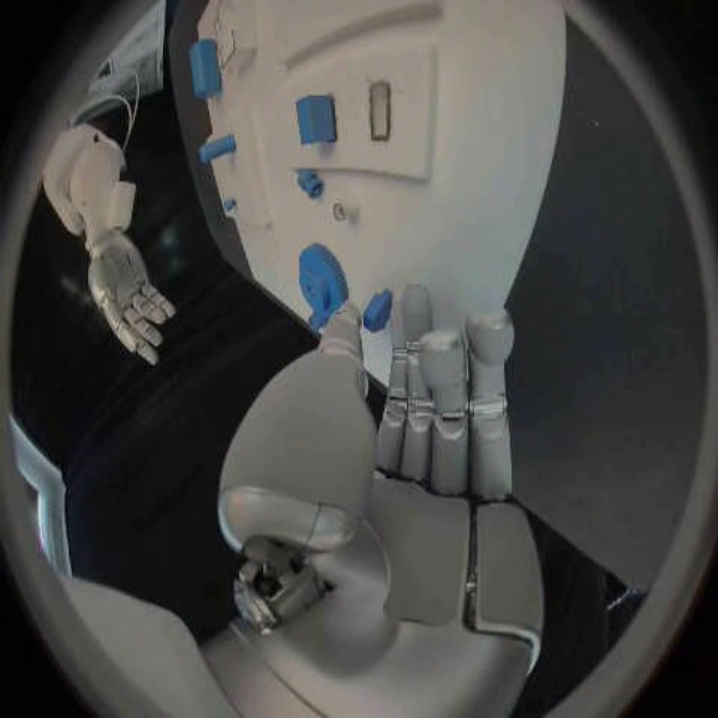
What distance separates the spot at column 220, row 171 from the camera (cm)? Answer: Close to 19.4 centimeters.
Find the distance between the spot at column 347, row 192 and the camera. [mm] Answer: The spot at column 347, row 192 sits about 121 millimeters away.
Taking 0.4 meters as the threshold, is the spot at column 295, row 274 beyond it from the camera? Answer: No.
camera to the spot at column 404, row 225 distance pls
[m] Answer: I'd say 0.110 meters.
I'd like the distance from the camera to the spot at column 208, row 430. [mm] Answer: Approximately 540 millimeters.
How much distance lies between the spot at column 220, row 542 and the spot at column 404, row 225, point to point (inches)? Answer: 25.8 inches or so.
